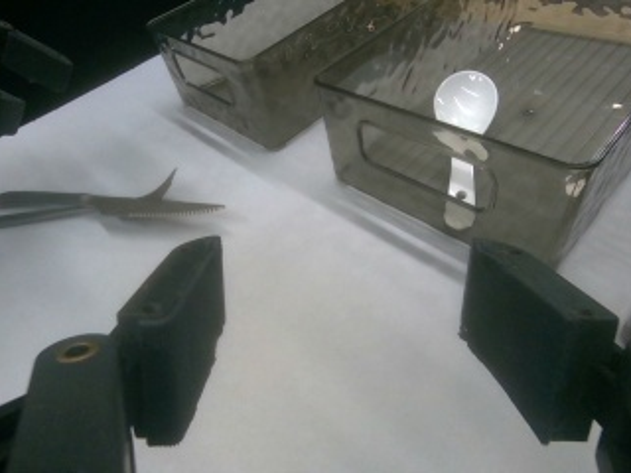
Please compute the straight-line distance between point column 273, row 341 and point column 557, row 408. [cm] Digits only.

17.0

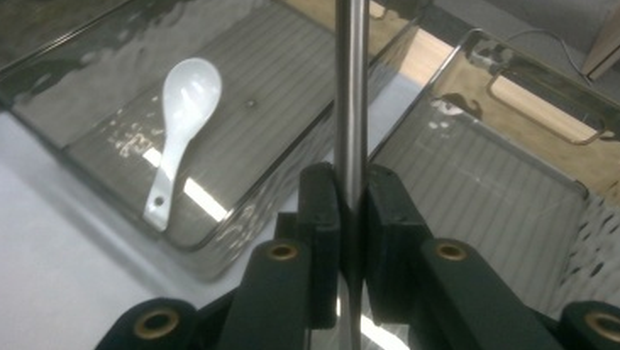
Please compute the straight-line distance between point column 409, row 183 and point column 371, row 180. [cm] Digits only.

20.4

